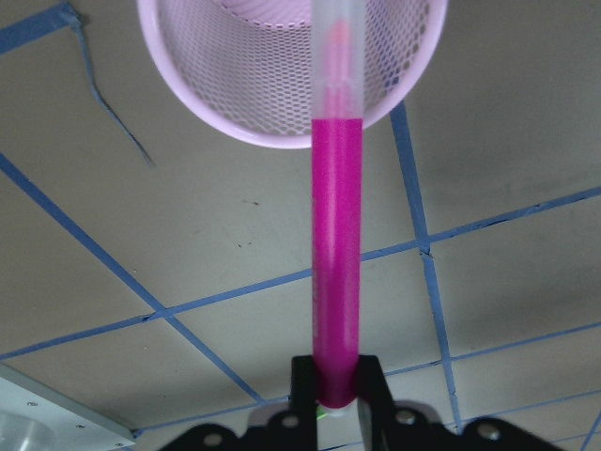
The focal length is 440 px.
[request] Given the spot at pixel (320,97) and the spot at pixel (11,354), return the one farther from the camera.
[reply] I think the spot at pixel (11,354).
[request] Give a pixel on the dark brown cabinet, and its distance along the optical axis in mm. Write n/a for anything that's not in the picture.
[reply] n/a
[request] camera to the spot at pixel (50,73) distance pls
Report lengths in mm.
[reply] It's roughly 231 mm from the lens.
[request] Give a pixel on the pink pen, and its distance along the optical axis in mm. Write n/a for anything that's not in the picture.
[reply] (337,245), 125 mm
